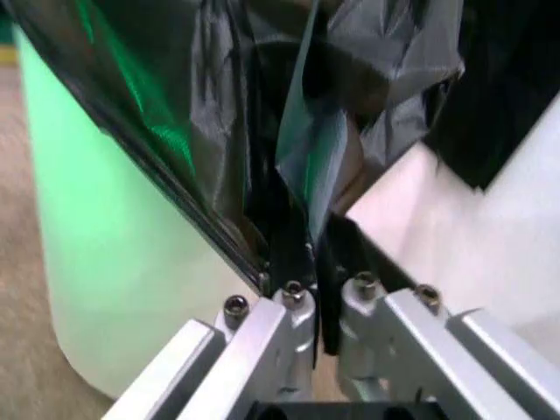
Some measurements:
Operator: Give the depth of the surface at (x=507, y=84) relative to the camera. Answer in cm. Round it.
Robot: 36 centimeters
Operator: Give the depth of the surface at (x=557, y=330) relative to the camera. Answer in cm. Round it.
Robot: 41 centimeters
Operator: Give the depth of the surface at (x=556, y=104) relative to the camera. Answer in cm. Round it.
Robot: 36 centimeters
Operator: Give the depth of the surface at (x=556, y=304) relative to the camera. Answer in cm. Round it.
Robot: 41 centimeters
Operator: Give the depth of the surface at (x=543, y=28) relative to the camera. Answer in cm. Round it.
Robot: 32 centimeters
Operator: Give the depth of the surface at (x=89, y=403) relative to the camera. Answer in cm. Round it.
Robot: 25 centimeters
